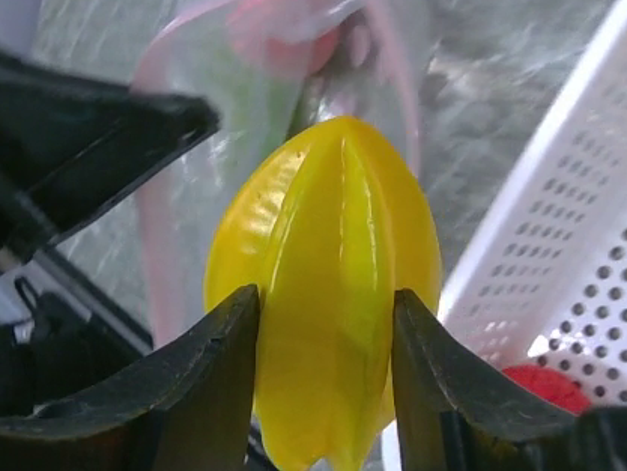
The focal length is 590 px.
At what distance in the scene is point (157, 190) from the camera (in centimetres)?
26.9

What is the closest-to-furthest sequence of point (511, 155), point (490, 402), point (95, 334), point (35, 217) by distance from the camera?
1. point (490, 402)
2. point (35, 217)
3. point (511, 155)
4. point (95, 334)

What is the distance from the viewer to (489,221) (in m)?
0.255

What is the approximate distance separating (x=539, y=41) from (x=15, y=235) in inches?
11.15

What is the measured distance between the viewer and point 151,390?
0.276 feet

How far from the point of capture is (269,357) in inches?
5.67

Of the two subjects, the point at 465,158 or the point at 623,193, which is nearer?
the point at 623,193

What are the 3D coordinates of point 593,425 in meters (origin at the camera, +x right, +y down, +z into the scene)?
(0.016, 0.011, 0.033)

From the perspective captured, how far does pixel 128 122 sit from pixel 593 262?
0.238m

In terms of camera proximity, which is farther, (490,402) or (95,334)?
(95,334)

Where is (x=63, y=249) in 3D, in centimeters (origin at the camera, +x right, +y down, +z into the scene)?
(-26.4, 1.4, 63.9)

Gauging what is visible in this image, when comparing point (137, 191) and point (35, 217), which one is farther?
point (137, 191)

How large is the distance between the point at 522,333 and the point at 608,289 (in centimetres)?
5.1

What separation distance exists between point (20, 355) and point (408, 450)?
504 mm

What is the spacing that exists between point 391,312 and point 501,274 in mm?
156

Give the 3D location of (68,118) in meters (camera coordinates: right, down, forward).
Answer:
(-0.096, -0.046, 0.235)

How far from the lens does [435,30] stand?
368 mm

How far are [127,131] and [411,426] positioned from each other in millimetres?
189

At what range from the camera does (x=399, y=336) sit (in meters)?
0.117

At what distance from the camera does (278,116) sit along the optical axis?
1.434ft

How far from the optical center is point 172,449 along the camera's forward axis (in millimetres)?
75

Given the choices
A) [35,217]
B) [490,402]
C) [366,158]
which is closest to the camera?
[490,402]

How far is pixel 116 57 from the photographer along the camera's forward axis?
0.582 m
